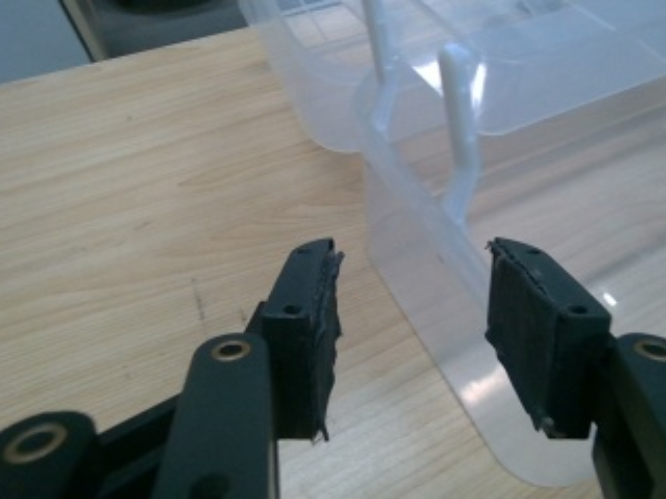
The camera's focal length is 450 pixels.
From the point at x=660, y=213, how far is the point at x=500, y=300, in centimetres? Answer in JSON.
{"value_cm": 26.1}
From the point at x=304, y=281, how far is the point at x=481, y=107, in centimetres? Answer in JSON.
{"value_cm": 10.2}
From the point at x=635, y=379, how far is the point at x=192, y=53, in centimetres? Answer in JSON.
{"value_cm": 43.7}
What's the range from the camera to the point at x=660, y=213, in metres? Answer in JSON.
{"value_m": 0.281}
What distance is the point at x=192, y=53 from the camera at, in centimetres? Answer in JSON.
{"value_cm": 41.2}
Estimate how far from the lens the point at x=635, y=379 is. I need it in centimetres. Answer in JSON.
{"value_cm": 5.9}
